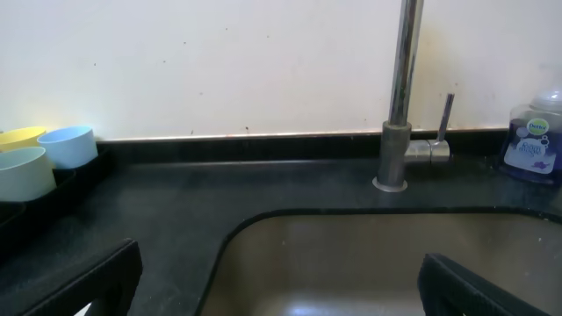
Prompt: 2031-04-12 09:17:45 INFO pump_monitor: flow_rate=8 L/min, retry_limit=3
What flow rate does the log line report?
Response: The log line reports a flow rate of 8 L/min.

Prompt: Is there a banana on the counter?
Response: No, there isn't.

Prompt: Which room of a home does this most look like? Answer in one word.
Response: Kitchen

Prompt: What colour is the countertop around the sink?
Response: Black or very dark

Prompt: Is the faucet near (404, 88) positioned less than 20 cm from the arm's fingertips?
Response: no

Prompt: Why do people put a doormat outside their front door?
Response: People use a doormat to wipe dirt and water off their shoes before going inside.

